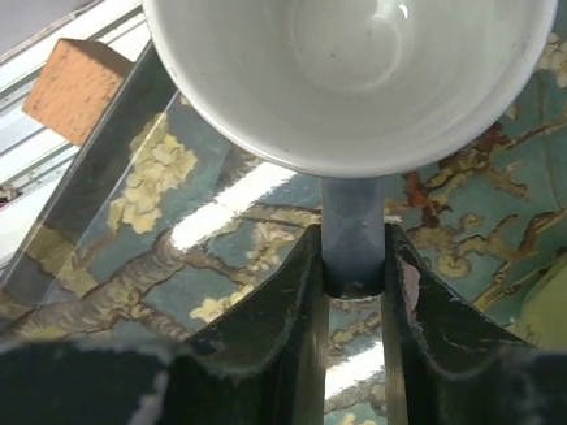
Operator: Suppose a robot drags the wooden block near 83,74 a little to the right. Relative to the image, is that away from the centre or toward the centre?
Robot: toward the centre
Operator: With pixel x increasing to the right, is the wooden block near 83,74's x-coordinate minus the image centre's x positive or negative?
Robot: negative
